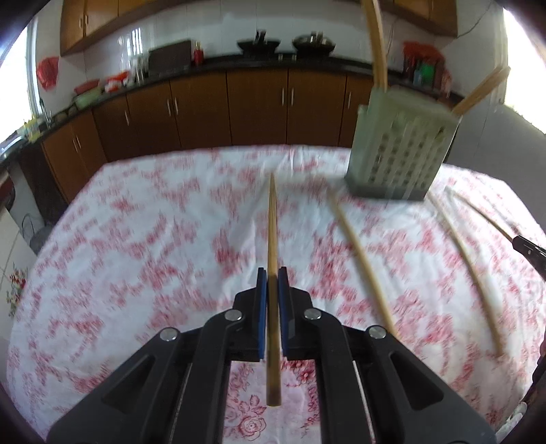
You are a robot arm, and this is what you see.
Check if the point at 117,170 is closer to camera than the flowered tablecloth at 154,239. Reply YES or NO.
NO
What distance is there between the pale green perforated utensil holder at 399,150 and the flowered tablecloth at 154,239?
0.297m
the pale green perforated utensil holder at 399,150 vs the point at 191,107, which is further away
The point at 191,107
